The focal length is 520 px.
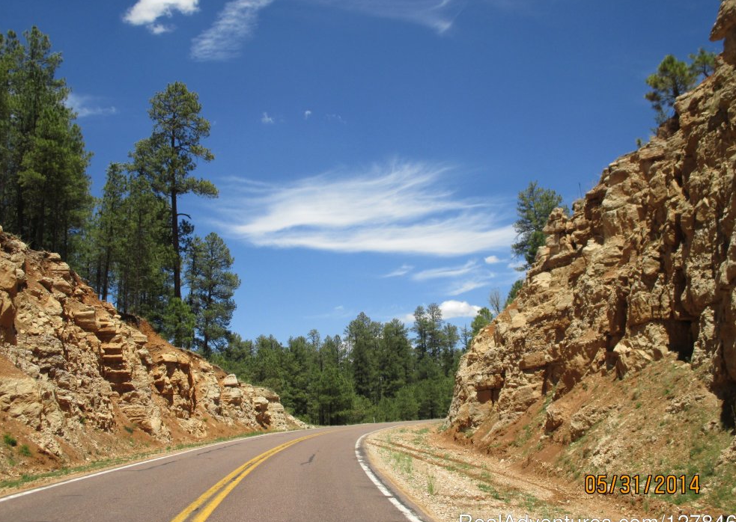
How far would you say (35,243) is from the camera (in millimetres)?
30684

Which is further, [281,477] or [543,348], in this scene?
[543,348]

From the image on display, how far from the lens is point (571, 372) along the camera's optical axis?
1815 centimetres

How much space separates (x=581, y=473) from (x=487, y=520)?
17.9ft

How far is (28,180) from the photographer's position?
2619cm

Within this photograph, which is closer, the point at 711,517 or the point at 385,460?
the point at 711,517

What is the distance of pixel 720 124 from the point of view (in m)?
13.4

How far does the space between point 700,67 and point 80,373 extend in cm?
3224

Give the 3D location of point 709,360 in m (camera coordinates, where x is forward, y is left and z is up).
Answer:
(11.68, -7.62, -2.23)

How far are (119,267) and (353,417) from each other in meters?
42.6

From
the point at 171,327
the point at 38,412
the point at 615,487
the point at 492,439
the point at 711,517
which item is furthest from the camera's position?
the point at 171,327

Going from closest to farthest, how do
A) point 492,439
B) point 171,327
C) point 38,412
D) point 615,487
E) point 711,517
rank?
point 711,517
point 615,487
point 38,412
point 492,439
point 171,327

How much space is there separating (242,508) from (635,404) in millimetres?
9885

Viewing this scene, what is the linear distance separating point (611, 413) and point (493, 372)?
1103 cm

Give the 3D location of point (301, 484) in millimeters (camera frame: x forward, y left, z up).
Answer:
(11691, 1493, -5010)

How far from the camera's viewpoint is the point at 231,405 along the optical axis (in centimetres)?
3685

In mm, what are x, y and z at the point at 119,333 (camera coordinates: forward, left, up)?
(25966, 12360, -3596)

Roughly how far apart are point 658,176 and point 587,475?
969 centimetres

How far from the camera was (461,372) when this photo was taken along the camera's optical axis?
30.7 meters

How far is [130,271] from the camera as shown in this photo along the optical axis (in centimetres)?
3852

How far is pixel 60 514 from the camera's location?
831 cm

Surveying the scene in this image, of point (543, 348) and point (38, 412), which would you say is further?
point (543, 348)

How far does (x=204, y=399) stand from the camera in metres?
33.4
